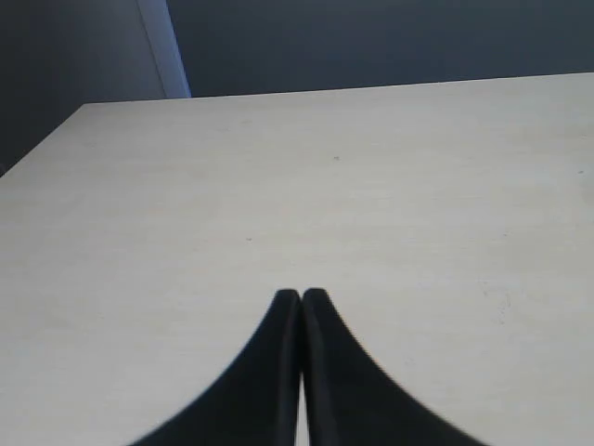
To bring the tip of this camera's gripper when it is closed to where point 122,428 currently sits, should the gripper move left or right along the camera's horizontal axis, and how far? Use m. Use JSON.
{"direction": "left", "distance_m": 0.107}

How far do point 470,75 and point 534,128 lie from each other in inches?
17.59

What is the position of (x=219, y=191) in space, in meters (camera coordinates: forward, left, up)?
(0.488, 0.081, 0.011)

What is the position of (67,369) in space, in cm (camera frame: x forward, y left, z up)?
(32.2, 15.9, -11.6)

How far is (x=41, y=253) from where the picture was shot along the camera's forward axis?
17.05 inches

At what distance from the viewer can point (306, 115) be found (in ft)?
2.022

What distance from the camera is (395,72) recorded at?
0.936 metres

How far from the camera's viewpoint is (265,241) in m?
0.414

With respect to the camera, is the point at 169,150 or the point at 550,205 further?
the point at 169,150

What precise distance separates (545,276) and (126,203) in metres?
0.397

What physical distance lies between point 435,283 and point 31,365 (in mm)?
300

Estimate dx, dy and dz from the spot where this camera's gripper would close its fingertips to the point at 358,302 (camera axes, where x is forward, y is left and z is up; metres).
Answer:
(0.222, -0.046, -0.043)

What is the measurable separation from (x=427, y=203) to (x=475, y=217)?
4.5 centimetres

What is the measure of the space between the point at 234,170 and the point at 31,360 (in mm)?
270

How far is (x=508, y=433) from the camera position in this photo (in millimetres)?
253

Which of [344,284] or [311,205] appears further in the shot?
[311,205]

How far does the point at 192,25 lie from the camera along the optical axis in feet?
2.957

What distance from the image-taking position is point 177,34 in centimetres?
91.9

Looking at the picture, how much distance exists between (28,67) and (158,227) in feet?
2.287

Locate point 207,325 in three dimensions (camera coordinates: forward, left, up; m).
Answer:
(0.341, 0.065, -0.092)

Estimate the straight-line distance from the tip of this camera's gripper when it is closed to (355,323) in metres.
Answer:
0.216

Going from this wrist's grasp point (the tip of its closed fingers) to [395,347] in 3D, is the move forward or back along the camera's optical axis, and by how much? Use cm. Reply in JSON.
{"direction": "forward", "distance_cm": 18.6}

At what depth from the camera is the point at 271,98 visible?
0.676 meters

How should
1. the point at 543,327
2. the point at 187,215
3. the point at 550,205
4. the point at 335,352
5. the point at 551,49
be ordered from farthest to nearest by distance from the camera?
the point at 551,49 → the point at 187,215 → the point at 550,205 → the point at 543,327 → the point at 335,352

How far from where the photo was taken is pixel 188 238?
0.427m

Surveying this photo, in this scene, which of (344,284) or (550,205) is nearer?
(344,284)

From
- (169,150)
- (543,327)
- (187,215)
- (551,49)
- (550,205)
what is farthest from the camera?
(551,49)
